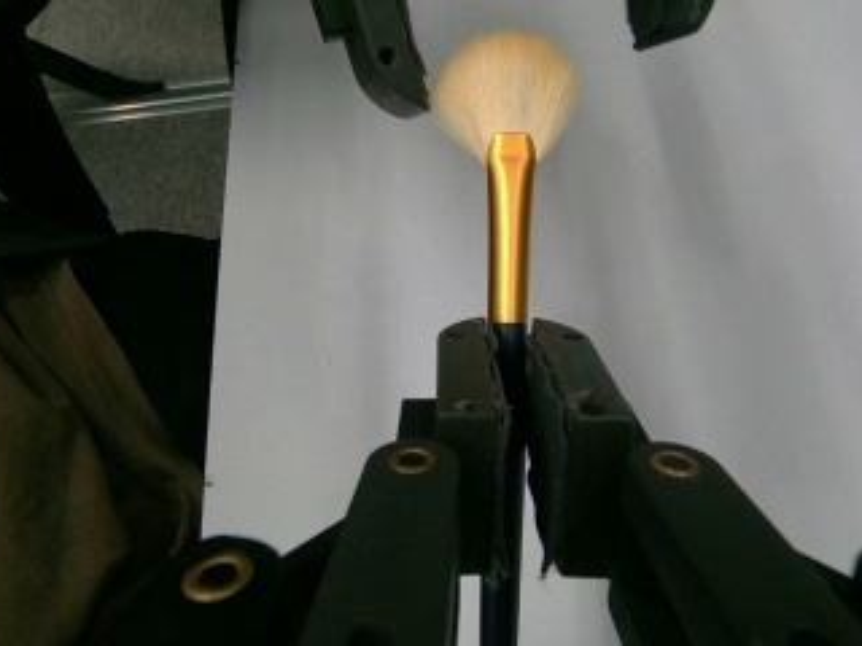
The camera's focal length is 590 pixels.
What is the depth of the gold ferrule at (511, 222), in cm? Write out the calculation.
Physical span ~ 2.8 cm
Edge pixels: (511, 133), (511, 321)
Span in the image = 321 - 133 = 188 px
Distance = focal length * physical span / span in the image = 590 * 2.8 / 188 = 8.8 cm
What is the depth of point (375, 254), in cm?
23.3
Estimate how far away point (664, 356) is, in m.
0.205
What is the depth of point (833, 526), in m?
0.177
